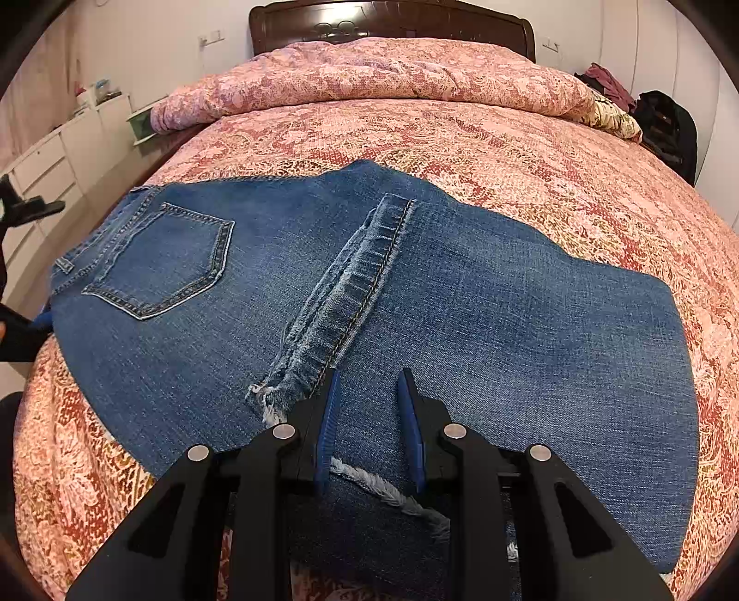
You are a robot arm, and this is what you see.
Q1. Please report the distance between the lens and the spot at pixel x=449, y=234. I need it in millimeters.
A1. 167

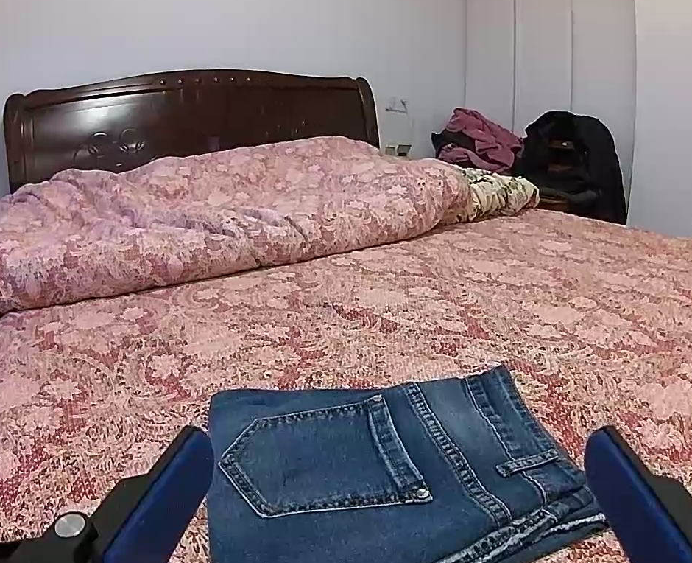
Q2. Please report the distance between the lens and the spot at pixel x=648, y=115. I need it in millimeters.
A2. 1792

